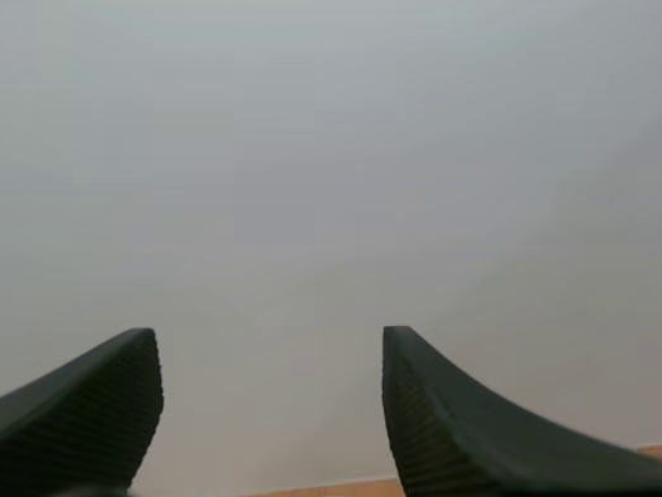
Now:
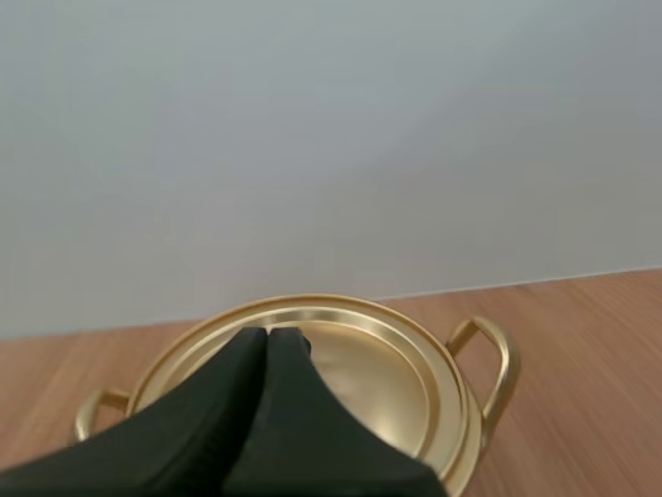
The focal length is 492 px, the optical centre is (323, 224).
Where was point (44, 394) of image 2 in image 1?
out of view
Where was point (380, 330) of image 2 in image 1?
out of view
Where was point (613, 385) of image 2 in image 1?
out of view
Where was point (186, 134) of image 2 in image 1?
[224, 334]
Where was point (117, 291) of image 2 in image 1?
[154, 470]
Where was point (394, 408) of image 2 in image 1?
out of view
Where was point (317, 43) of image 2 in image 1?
[337, 260]
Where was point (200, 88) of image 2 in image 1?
[238, 297]
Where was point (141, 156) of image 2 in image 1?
[184, 353]
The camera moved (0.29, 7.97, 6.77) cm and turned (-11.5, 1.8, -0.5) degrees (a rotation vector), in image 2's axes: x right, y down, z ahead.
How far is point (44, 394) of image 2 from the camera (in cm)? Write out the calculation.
Same point in image 1: out of view, so can't triangulate
Depth ≈ 37.2 cm
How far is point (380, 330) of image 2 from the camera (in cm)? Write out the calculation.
Same point in image 1: out of view, so can't triangulate
Depth ≈ 29.7 cm
